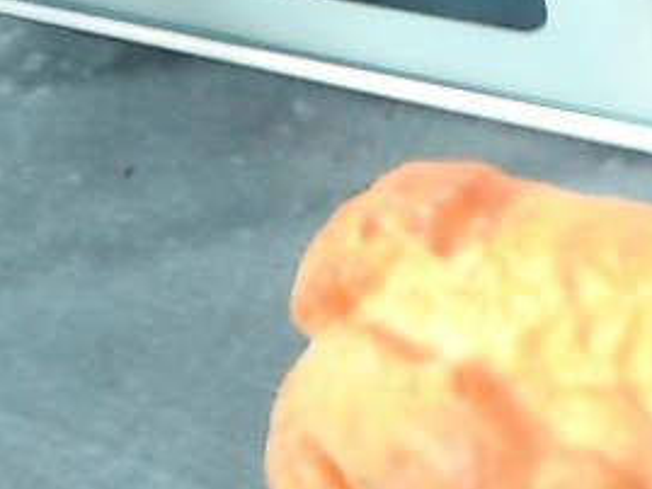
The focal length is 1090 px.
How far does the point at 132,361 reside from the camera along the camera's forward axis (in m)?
0.381

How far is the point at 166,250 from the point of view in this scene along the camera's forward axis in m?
0.399

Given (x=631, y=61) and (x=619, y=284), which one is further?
(x=631, y=61)

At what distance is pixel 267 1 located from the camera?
14.68 inches

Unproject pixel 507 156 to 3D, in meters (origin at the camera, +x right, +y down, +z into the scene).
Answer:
(0.062, -0.031, 0.370)

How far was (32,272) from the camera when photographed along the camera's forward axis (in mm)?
413

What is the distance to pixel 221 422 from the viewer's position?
35.8 centimetres

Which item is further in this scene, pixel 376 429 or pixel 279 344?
pixel 279 344

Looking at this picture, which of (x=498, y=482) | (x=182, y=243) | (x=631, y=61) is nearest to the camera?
(x=498, y=482)

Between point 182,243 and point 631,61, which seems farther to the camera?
point 182,243

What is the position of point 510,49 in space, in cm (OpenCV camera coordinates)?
(5.4, -5.8, 32.0)

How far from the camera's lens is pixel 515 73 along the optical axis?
33.1 centimetres

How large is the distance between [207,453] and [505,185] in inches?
9.75

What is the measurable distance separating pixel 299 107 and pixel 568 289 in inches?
12.11

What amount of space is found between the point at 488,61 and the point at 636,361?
0.782ft

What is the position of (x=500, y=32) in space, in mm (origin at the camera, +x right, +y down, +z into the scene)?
(51, -62, 316)

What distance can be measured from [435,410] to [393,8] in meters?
0.254

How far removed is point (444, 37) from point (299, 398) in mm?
240

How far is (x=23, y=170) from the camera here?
44.0cm

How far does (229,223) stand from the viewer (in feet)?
1.298

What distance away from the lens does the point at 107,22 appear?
43.0cm

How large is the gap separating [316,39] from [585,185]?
105mm

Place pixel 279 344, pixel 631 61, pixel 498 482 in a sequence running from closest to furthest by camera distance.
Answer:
1. pixel 498 482
2. pixel 631 61
3. pixel 279 344
